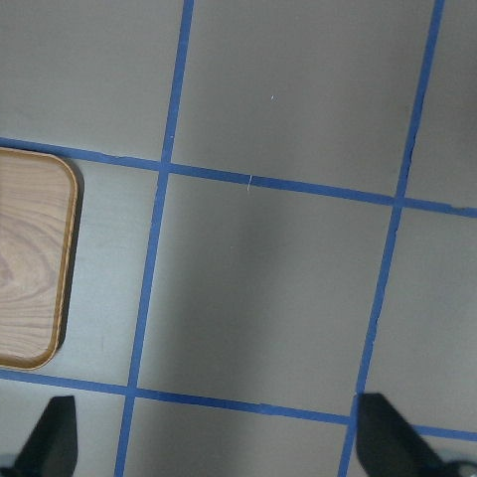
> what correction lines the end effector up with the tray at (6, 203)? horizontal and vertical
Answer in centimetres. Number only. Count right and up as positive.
-18.6, +6.2
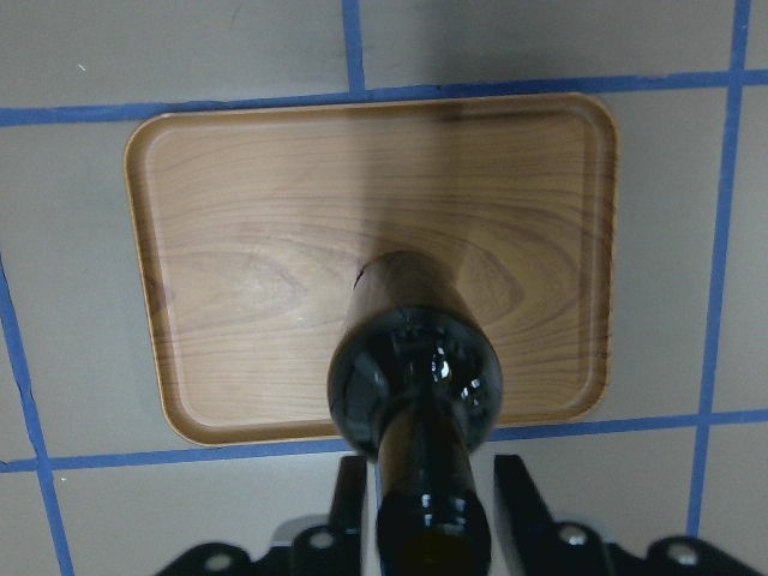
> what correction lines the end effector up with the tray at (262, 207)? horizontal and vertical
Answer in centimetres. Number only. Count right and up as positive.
-9.3, +9.0
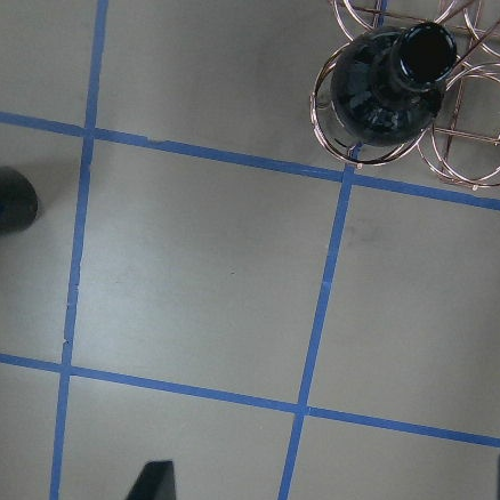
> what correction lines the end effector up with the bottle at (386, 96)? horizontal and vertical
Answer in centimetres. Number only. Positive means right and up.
+4.0, +14.6
